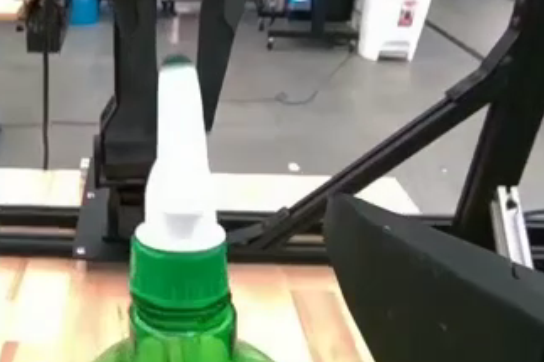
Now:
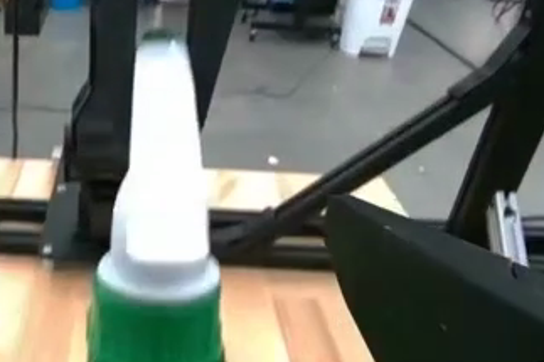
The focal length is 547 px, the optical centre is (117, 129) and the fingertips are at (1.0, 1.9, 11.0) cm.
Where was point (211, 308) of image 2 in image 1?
[219, 256]
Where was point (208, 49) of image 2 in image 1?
[211, 71]
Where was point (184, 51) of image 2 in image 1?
[195, 73]
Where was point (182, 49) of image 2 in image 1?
[194, 72]
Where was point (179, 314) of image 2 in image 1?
[194, 257]
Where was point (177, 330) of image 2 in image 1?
[193, 271]
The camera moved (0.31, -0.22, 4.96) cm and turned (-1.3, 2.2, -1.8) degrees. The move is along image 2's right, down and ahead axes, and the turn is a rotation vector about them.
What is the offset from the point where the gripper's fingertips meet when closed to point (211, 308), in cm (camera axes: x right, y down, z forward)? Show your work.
In image 1: (219, 256)
Lens distortion: small
Without the rotation = (219, 256) rotated by (1.3, -2.2, 1.8) degrees = (193, 245)
Disparity in y = 245 - 308 = -63 px
Pixels from centre = 245 - 129 = 116 px
Depth = (focal length · move down - pixels from centre · move ahead) / disparity = (547 · (-0.22) - 116 · 4.96) / (-63) = (-120.34 - 575.36) / (-63) = -695.7 / (-63) = 11.0 cm
Right of the camera = (x - centre x) · depth / focal length = (211 - 117) · 11.0 / 547 = 1.9 cm
Down from the camera = (y - centre y) · depth / focal length = (308 - 129) · 11.0 / 547 = 3.6 cm
From the fingertips = (right, down, depth) - fingertips = (1.9, 3.6, 11.0) - (1.0, 1.9, 11.0) = (0.9, 1.7, 0.0) cm
If I closed now, would that point be between the fingertips? maybe
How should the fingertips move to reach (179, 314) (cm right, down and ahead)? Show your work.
In image 1: (194, 257)
Lens distortion: small
Without the rotation = (194, 257) rotated by (1.3, -2.2, 1.8) degrees = (169, 245)
Disparity in y = 245 - 314 = -69 px
Pixels from centre = 245 - 129 = 116 px
Depth = (focal length · move down - pixels from centre · move ahead) / disparity = (547 · (-0.22) - 116 · 4.96) / (-69) = (-120.34 - 575.36) / (-69) = -695.7 / (-69) = 10.1 cm
Right of the camera = (x - centre x) · depth / focal length = (179 - 117) · 10.1 / 547 = 1.1 cm
Down from the camera = (y - centre y) · depth / focal length = (314 - 129) · 10.1 / 547 = 3.4 cm
From the fingertips = (right, down, depth) - fingertips = (1.1, 3.4, 10.1) - (1.0, 1.9, 11.0) = (0.1, 1.5, -0.9) cm
If I closed now, would that point be between the fingertips? maybe
